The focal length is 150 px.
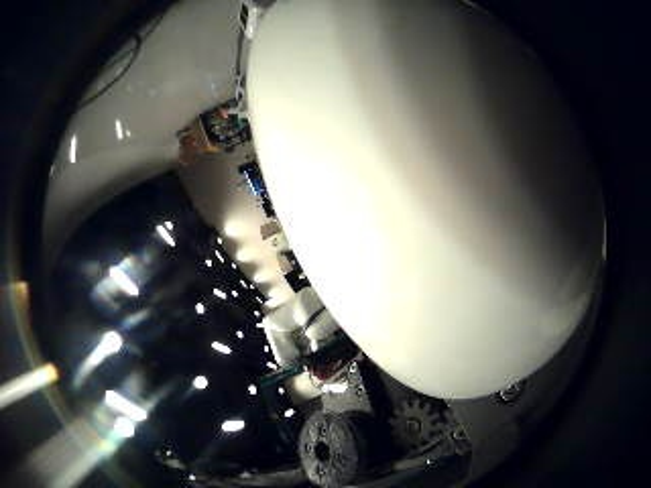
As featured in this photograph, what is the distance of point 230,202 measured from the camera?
4.75m

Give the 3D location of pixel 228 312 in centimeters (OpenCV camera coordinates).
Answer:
(-288.3, 216.9, 395.5)

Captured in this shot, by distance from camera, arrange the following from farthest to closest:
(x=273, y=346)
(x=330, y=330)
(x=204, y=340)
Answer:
(x=204, y=340), (x=273, y=346), (x=330, y=330)

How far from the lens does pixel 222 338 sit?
122.36 inches

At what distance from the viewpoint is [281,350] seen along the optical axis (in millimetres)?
408

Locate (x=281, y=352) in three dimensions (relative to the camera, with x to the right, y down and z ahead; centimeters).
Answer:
(-13.1, 35.0, 40.5)

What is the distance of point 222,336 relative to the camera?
10.331 ft

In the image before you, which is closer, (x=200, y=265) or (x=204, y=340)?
(x=204, y=340)

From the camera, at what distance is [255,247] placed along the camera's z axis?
19.205ft

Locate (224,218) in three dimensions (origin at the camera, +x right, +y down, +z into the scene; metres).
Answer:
(-3.562, -0.811, 4.928)

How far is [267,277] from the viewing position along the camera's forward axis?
674.9 cm

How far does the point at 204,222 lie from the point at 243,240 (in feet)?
5.35

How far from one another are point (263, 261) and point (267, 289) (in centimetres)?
169.8

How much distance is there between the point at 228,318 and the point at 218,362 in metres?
1.50

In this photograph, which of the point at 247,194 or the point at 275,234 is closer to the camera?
the point at 247,194

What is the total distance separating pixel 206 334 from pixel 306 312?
13.443 ft

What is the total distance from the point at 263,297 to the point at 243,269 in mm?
1792

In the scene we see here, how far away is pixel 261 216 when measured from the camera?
5374 mm

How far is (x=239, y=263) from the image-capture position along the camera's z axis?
6.01 m

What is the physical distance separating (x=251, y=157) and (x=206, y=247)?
130.15 inches

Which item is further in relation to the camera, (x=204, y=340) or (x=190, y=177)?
(x=190, y=177)

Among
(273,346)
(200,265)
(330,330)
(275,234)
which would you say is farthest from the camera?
(275,234)

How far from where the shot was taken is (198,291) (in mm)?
3176
